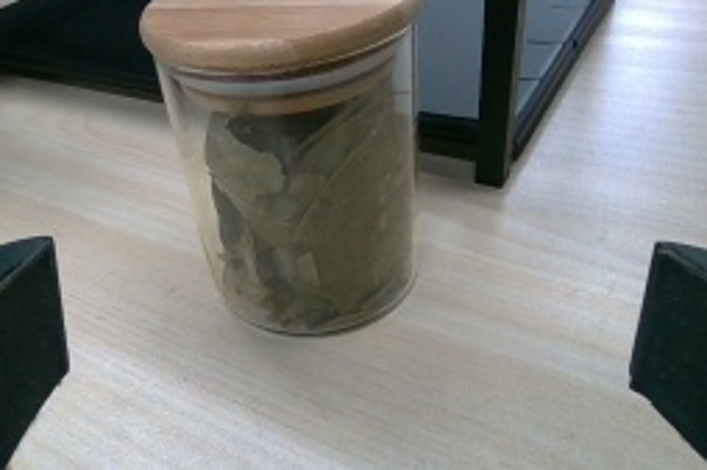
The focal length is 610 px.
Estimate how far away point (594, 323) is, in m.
0.165
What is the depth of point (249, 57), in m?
0.125
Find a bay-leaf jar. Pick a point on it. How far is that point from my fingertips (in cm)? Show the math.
Where the fingertips would meet: pixel (337, 254), depth ≈ 11.2 cm
Bay-leaf jar: pixel (290, 146), depth ≈ 13.9 cm
Forward = object depth - fingertip depth = 13.9 - 11.2 = 2.7 cm
Right of the fingertips ≈ -0.8 cm
Down from the fingertips ≈ -2.3 cm
Straight-line distance = √(forward² + right² + down²) = √(2.7² + (-0.8)² + (-2.3)²) = 3.6 cm
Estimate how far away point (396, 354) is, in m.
0.166
